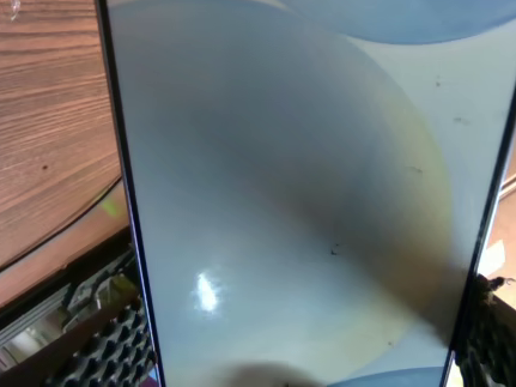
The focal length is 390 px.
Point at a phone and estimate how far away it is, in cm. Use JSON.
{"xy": [319, 73], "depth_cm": 6.9}
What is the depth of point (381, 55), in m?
0.068
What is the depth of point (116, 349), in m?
0.075
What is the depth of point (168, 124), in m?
0.071
